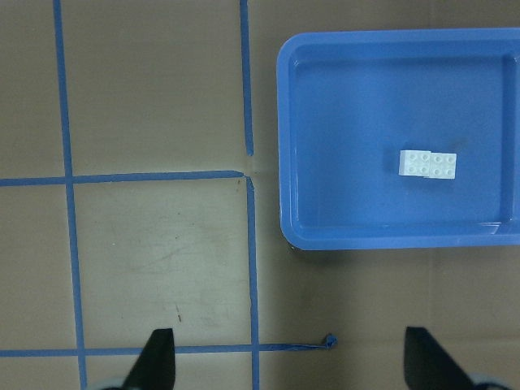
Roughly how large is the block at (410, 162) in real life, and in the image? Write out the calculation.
Actual size ≈ 3.6 cm
Opposite edges: (400, 161), (429, 164)
Size in pixels = sqrt((429 - 400)^2 + (164 - 161)^2) = 29 px
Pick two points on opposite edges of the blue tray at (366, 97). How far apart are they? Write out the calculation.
Actual size ≈ 26.5 cm
Opposite edges: (398, 31), (402, 247)
Size in pixels = sqrt((402 - 398)^2 + (247 - 31)^2) = 216 px
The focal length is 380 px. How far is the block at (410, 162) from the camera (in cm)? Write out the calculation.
Depth = focal length * actual size / size in pixels = 380 * 3.6 / 29 = 47.2 cm
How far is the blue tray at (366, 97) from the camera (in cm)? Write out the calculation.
Depth = focal length * actual size / size in pixels = 380 * 26.5 / 216 = 46.6 cm
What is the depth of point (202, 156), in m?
0.502
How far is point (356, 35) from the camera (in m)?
0.457
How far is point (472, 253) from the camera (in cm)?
50.7
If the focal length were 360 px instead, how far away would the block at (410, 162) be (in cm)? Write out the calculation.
Depth = focal length * actual size / size in pixels = 360 * 3.6 / 29 = 44.7 cm
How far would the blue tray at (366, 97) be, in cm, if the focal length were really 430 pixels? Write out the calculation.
Depth = focal length * actual size / size in pixels = 430 * 26.5 / 216 = 52.8 cm
